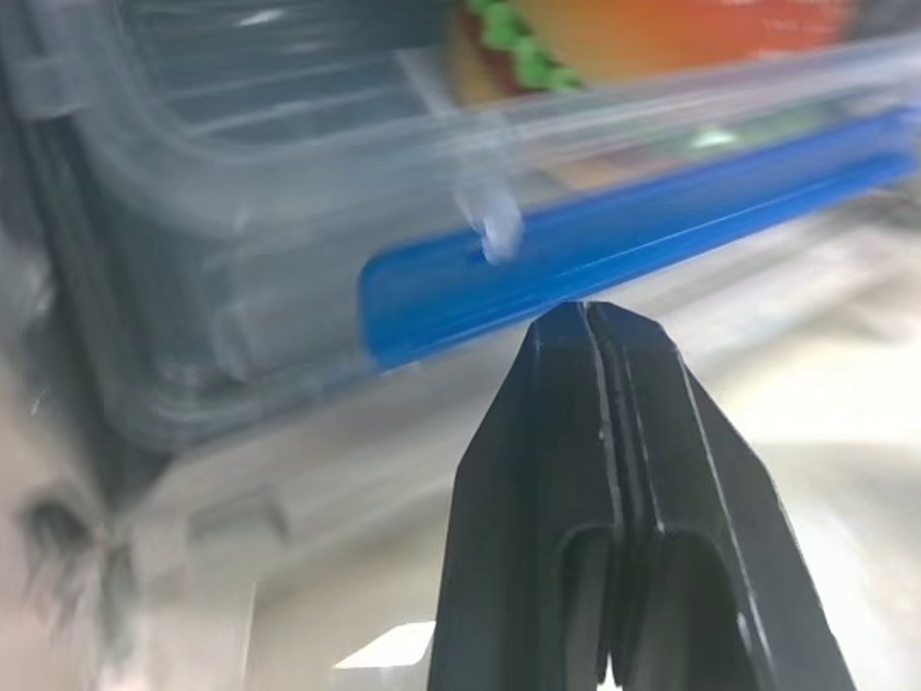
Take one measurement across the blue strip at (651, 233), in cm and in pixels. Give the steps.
Actual size ≈ 1.8 cm
Edge pixels: (632, 182), (664, 267)
Size in pixels = √((664 - 632)² + (267 - 182)²) = 91 px
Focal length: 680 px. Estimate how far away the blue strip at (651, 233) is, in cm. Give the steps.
Distance = focal length · actual size / size in pixels = 680 · 1.8 / 91 = 13.5 cm
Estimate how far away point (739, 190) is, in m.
0.149
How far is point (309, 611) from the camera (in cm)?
13.6
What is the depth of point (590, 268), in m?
0.127
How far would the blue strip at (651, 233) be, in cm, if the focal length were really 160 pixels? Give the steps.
Distance = focal length · actual size / size in pixels = 160 · 1.8 / 91 = 3.2 cm
